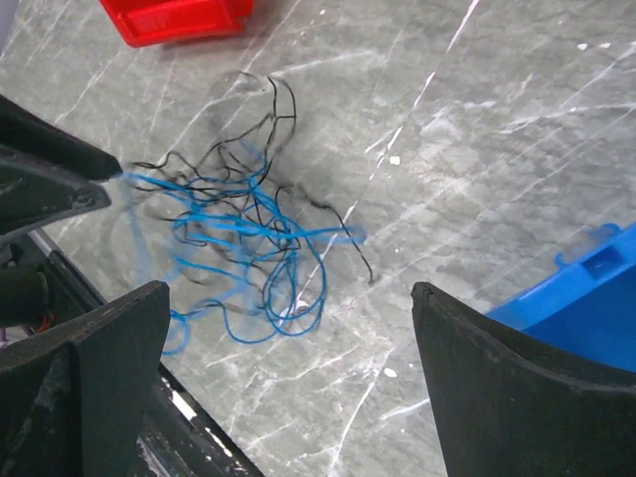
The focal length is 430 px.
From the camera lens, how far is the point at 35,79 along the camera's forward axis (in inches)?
18.97

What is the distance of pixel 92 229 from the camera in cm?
43.0

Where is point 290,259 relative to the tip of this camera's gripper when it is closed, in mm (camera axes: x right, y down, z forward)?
(-11, -2, 178)

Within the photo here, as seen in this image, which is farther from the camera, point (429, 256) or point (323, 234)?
point (323, 234)

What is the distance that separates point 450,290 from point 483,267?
2.4 centimetres

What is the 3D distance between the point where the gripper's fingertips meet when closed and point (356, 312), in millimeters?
161

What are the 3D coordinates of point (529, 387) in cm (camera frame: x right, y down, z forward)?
(3.5, 2.4, 7.1)

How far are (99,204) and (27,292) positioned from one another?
28.0 centimetres

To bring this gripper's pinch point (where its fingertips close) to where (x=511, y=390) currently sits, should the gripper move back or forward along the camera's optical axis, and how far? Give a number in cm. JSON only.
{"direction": "back", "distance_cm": 7.2}

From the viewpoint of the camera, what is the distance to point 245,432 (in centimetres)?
34.2

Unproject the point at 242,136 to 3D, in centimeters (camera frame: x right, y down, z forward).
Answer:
(-6.1, -8.3, 34.9)

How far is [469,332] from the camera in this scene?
97 mm

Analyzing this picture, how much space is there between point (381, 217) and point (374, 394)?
12.1 centimetres

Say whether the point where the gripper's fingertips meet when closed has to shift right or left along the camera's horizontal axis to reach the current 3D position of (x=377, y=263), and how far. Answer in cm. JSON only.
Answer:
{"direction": "right", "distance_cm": 5.0}

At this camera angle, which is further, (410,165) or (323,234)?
(323,234)

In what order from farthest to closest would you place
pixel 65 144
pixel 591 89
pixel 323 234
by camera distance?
pixel 323 234, pixel 591 89, pixel 65 144

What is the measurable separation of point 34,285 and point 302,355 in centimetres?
29.9

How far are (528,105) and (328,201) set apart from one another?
0.458ft

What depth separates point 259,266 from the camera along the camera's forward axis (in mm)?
339

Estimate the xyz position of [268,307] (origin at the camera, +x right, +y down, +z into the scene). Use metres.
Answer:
(-0.038, 0.054, 0.334)

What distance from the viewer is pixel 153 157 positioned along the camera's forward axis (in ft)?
1.292

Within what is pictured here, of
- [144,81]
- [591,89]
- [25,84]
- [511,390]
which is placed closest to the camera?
[511,390]

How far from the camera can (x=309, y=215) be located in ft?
1.051

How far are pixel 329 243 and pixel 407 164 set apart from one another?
0.078 metres

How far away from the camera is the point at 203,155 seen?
0.366 m

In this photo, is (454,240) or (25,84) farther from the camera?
(25,84)

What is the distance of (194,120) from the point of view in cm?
37.2
